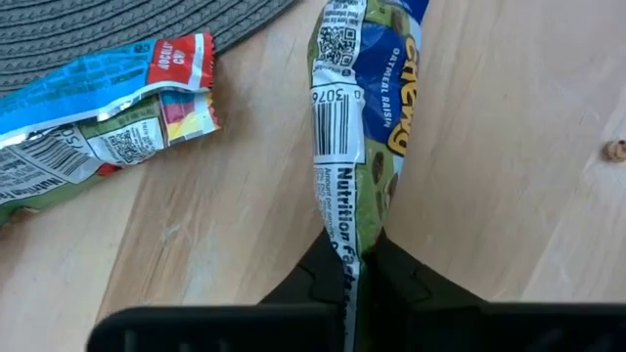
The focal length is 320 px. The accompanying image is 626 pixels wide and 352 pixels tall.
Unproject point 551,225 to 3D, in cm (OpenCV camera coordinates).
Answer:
(8.7, 1.7, 11.5)

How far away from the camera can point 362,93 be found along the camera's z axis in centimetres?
8.2

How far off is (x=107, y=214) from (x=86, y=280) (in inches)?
1.06

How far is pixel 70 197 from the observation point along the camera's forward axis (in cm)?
11.5

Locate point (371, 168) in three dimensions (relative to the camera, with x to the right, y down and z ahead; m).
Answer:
(0.015, -0.003, 0.083)

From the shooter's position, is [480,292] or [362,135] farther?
[480,292]

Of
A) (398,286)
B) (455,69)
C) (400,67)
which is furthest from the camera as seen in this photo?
(455,69)

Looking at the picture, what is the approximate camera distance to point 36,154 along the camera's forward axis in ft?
0.310

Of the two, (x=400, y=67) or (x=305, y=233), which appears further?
(x=305, y=233)

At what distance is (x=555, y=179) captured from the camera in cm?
11.4

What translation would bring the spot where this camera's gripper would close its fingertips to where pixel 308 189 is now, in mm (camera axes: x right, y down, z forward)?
(-13, -15, 6)

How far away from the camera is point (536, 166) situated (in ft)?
0.373

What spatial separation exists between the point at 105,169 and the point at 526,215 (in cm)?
15.3

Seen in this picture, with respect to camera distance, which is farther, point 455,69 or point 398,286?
point 455,69

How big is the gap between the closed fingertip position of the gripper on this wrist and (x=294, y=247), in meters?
0.020

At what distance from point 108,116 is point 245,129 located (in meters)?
0.042

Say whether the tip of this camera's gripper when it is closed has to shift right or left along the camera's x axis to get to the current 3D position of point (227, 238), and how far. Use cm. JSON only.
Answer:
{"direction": "left", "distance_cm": 4.3}

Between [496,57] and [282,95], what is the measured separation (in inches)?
3.03

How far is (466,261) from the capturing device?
0.383ft

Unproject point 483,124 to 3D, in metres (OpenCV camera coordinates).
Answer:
(0.060, -0.020, 0.113)

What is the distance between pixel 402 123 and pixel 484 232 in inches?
2.31

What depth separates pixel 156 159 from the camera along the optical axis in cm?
11.5

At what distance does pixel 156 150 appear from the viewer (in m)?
0.102

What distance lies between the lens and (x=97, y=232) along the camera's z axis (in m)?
0.117

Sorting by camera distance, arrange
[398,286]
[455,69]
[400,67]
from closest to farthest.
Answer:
[398,286] → [400,67] → [455,69]

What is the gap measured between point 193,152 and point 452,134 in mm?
94

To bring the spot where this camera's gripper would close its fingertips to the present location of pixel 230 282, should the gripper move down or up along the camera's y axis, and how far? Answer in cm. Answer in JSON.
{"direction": "down", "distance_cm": 1.9}
